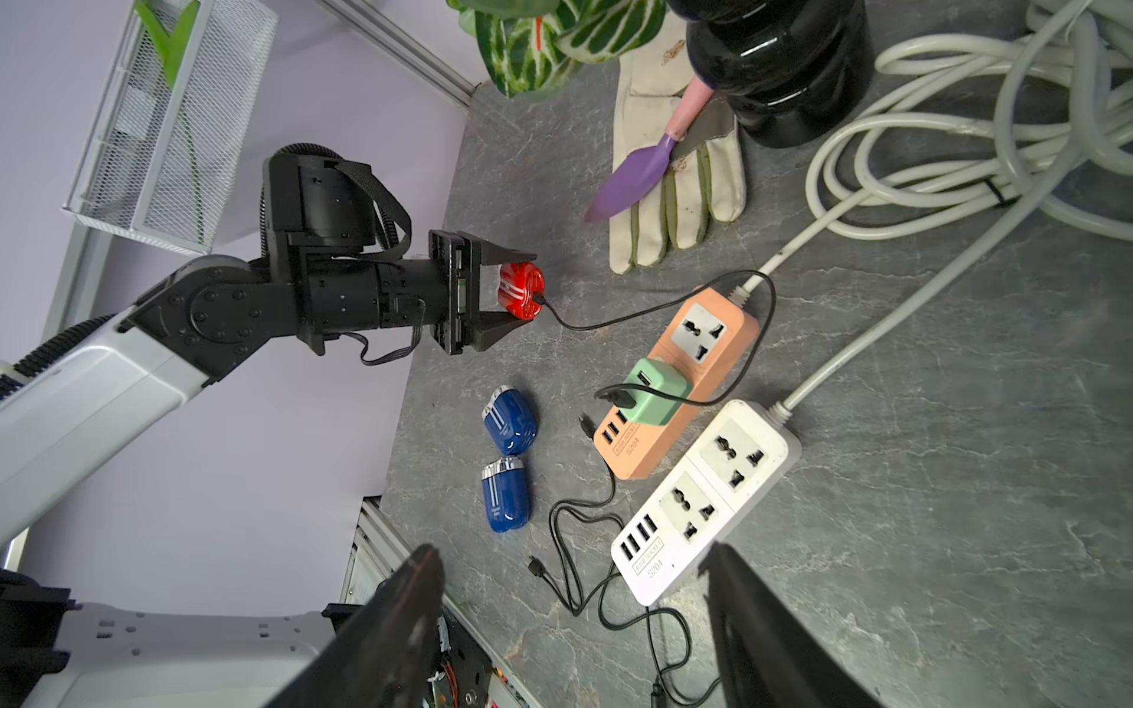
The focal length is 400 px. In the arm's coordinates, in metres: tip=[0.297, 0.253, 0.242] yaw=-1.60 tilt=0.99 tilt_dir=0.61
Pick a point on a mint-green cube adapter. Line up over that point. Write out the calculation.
Mint-green cube adapter: at (665, 377)
Going straight down, the gripper lands at: (810, 504)
Offset right in the image ≈ -0.061 m
Offset up in the image ≈ 0.076 m
Image right, in the arm's axes = (cos(yaw), sin(yaw)) = (cos(-1.60), sin(-1.60)) = (-0.029, -1.000)
Image up, in the arm's axes = (-sin(yaw), cos(yaw)) = (1.000, -0.029)
Move = offset right × image right + offset up × image up = -0.061 × (-0.029, -1.000) + 0.076 × (1.000, -0.029) = (0.078, 0.059) m
Target = tip + move = (0.297, 0.253) + (0.078, 0.059) = (0.375, 0.312) m
Length of the move = √(0.078² + 0.059²) = 0.098 m
Already lined up (within 0.02 m)? 0.098 ≥ 0.02, so no
